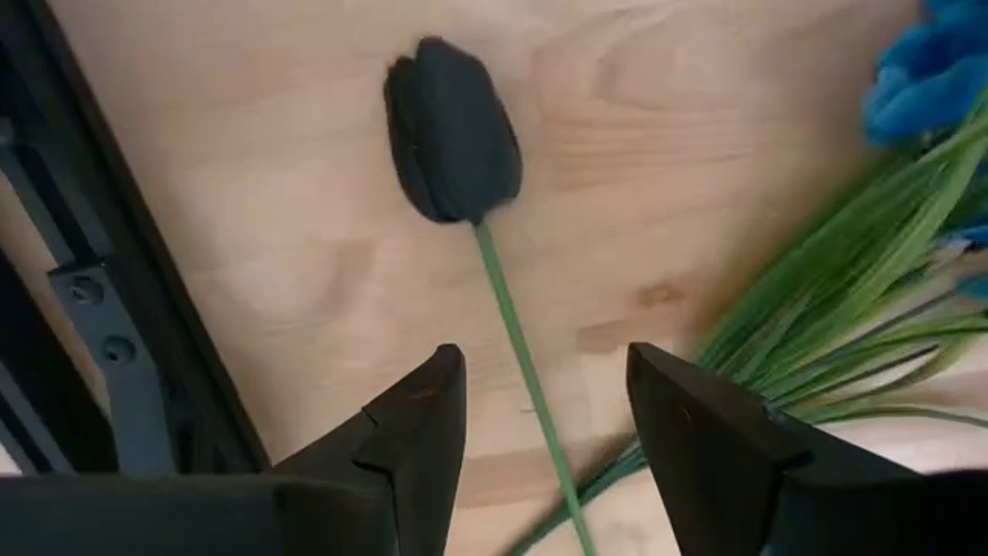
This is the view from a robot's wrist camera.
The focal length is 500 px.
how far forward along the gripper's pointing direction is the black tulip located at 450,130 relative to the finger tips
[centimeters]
4.9 centimeters
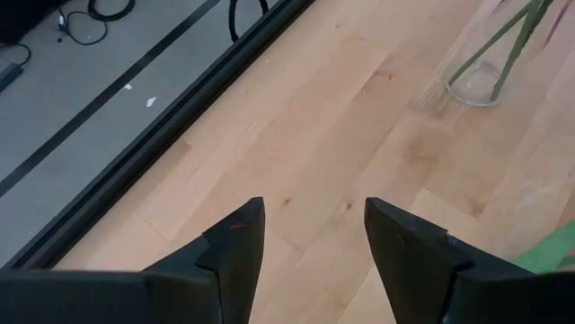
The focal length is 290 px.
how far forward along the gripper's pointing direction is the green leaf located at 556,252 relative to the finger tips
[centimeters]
6.7 centimeters
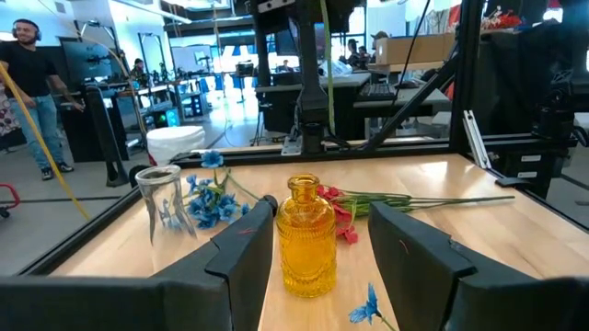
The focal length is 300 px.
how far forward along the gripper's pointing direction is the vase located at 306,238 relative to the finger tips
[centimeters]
16.8 centimeters
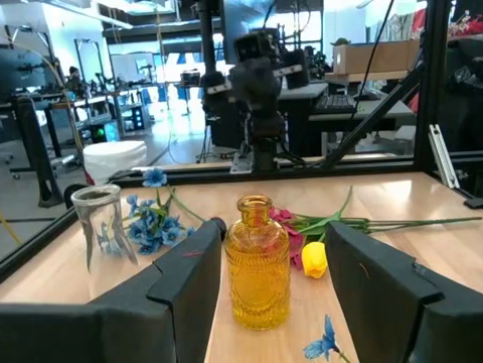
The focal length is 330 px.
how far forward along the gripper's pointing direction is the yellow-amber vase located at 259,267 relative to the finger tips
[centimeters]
16.7 centimeters
